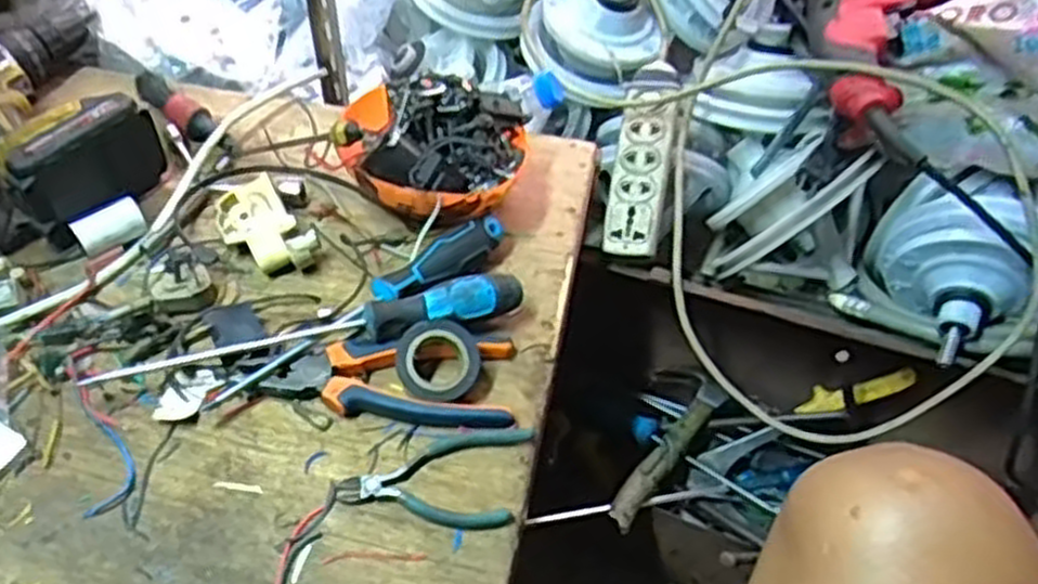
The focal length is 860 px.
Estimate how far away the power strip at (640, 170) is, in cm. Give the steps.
Edge pixels: (649, 103), (628, 259)
Actual size across the line of sight: about 13.6 cm
Apparent size = sqrt((649 - 628)^2 + (259 - 103)^2) = 157 px
Distance from the camera = focal length * actual size / apparent size = 860 * 13.6 / 157 = 74.5 cm
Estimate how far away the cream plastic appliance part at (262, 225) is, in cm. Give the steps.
Edge pixels: (233, 187), (304, 271)
Actual size across the line of sight: about 8.4 cm
Apparent size = sqrt((304 - 233)^2 + (271 - 187)^2) = 110 px
Distance from the camera = focal length * actual size / apparent size = 860 * 8.4 / 110 = 65.7 cm
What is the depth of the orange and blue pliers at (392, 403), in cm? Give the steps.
Edge pixels: (261, 389), (516, 423)
Actual size across the line of sight: about 17.8 cm
Apparent size = sqrt((516 - 261)^2 + (423 - 389)^2) = 257 px
Distance from the camera = focal length * actual size / apparent size = 860 * 17.8 / 257 = 59.6 cm
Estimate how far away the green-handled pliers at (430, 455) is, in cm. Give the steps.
Edge pixels: (334, 498), (533, 433)
Actual size across the line of sight: about 13.7 cm
Apparent size = sqrt((533 - 334)^2 + (498 - 433)^2) = 209 px
Distance from the camera = focal length * actual size / apparent size = 860 * 13.7 / 209 = 56.4 cm
